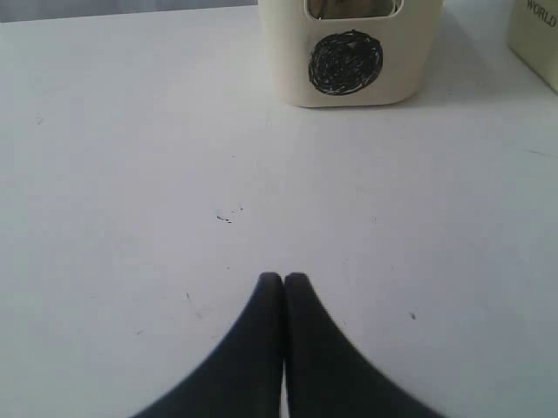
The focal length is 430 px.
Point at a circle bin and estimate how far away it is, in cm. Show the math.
Position in the image: (349, 62)
Opposite edges: (266, 53), (427, 53)
Size in pixels = 427 − 266 = 161 px
True size ≈ 13.8 cm
Distance from the camera = focal length × true size ÷ size in pixels = 430 × 13.8 ÷ 161 = 36.9 cm
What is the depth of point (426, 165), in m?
0.339
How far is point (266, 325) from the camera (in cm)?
8.8
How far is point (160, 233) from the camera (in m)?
0.296
